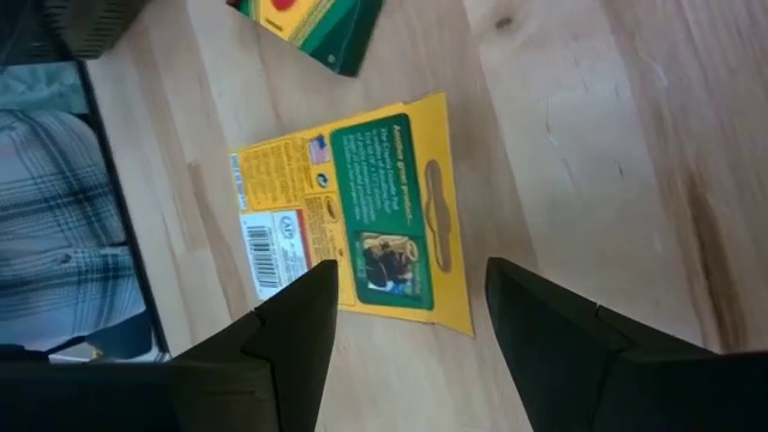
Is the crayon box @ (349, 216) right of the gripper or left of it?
left

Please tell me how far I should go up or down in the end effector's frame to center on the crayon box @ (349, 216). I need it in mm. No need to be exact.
6 up

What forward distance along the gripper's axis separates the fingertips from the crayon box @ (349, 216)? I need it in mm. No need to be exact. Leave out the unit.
36

